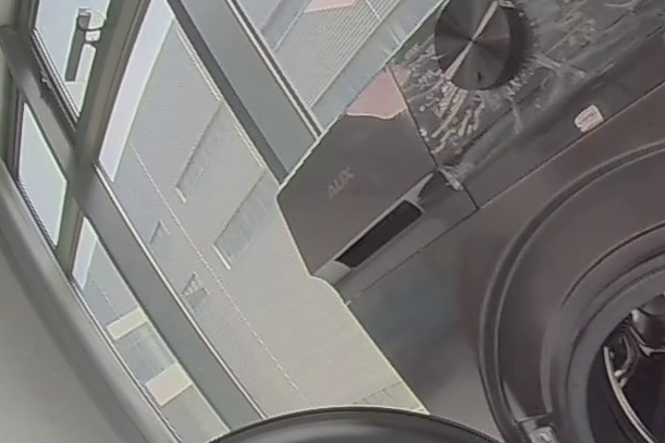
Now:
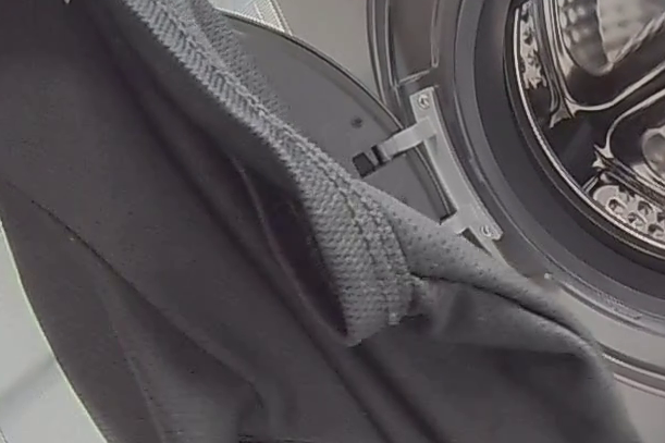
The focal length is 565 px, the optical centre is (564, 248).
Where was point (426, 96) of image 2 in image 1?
[544, 433]
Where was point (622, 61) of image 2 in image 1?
out of view
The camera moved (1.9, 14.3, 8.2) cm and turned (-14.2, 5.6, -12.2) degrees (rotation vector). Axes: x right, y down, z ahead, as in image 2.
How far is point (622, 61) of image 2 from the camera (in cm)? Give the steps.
In image 1: out of view, so can't triangulate
Depth: about 63.3 cm
